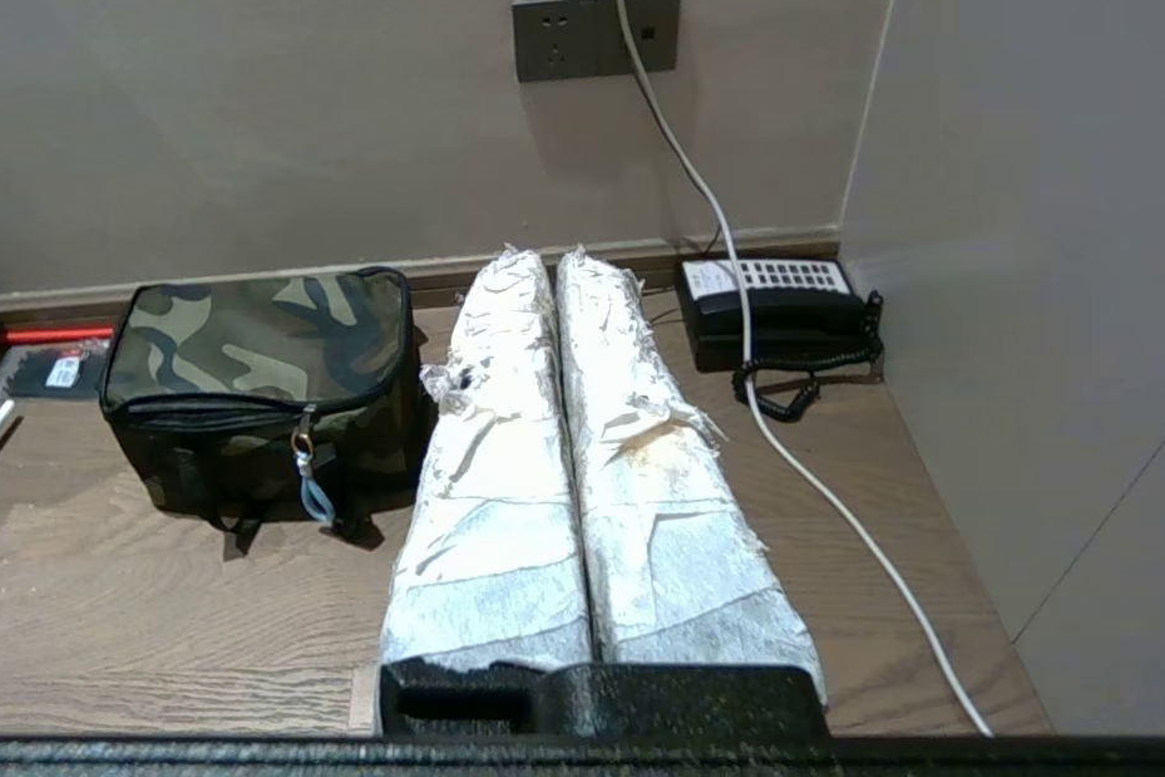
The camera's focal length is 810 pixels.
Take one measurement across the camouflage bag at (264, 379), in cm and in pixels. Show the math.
Actual size ≈ 25.9 cm
Edge pixels: (256, 280), (275, 514)
Size in the image = √((275 - 256)² + (514 - 280)²) = 235 px
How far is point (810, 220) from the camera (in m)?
1.042
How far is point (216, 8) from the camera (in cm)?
84.4
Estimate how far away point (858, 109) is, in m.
0.932
